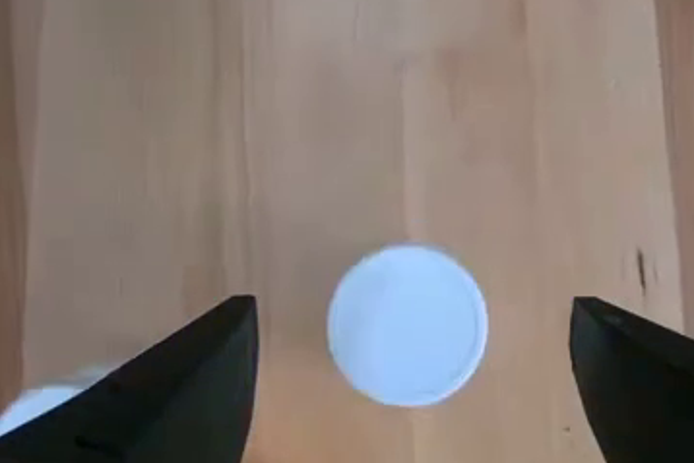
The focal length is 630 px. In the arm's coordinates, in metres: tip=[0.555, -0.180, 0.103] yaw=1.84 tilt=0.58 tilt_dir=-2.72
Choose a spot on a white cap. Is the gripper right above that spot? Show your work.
White cap: at (406, 316)
Spot straight below the gripper: (424, 324)
Error right in the picture ≈ -0.004 m
Error up in the picture ≈ 0.001 m
Picture right, in the arm's axes = (cos(yaw), sin(yaw)) = (cos(1.84), sin(1.84)) = (-0.266, 0.964)
Picture up, in the arm's axes = (-sin(yaw), cos(yaw)) = (-0.964, -0.266)
Move = error right × picture right + error up × picture up = -0.004 × (-0.266, 0.964) + 0.001 × (-0.964, -0.266) = (0.000, -0.004) m
Goal = tip + move = (0.555, -0.180) + (0.000, -0.004) = (0.555, -0.184) m
Distance to move = √(0.000² + (-0.004)²) = 0.004 m
Lined up (within 0.02 m)? 0.004 < 0.02, so yes
